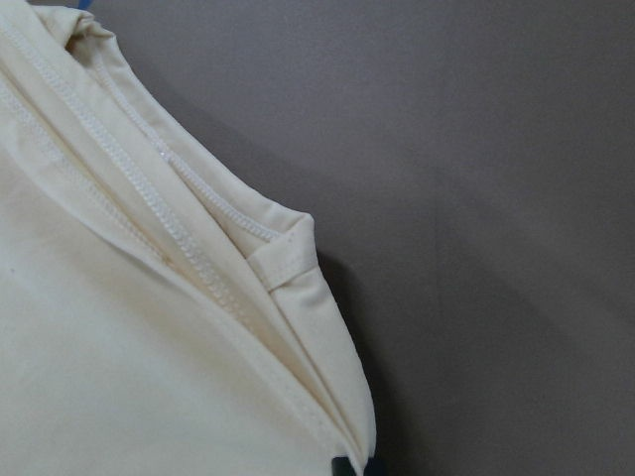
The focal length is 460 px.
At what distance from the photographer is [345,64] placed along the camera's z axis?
211mm

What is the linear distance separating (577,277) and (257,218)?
0.133m

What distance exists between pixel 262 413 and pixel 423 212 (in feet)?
0.348

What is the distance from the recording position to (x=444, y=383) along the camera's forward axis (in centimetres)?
19.4

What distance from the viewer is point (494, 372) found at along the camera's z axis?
19.0 centimetres

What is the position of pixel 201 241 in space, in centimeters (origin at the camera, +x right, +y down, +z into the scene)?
(-4.9, 0.2, 19.1)

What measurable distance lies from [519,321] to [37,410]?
22.3cm

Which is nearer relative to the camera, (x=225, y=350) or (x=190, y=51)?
(x=225, y=350)

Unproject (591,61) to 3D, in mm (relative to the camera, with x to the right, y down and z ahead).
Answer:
(112, -71, 187)

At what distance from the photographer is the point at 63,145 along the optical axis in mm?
215

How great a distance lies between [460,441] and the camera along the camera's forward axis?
192 mm

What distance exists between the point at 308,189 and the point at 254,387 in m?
0.089

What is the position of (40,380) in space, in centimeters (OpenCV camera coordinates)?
(-13.2, 6.8, 21.7)

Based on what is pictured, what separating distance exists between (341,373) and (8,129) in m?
0.196

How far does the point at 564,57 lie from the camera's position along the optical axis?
18.9 centimetres

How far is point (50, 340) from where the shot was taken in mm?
217

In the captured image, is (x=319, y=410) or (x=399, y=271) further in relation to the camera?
(x=399, y=271)

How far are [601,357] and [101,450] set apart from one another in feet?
0.715

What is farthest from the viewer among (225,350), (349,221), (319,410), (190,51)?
(190,51)

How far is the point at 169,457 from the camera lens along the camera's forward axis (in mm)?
199

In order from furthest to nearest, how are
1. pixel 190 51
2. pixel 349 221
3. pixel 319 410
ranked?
pixel 190 51
pixel 349 221
pixel 319 410

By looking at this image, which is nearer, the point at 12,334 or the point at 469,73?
the point at 469,73

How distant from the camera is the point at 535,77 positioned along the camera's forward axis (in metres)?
0.192
